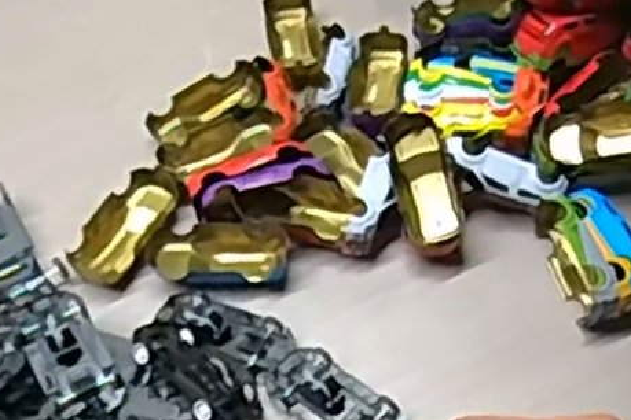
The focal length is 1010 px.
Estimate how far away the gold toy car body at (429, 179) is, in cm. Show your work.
Endpoints: (408, 114), (443, 264)
Real size ≈ 7.6 cm
Size in the image = √((443 - 408)² + (264 - 114)²) = 154 px
Depth = focal length × real size / size in the image = 1010 × 7.6 / 154 = 49.8 cm
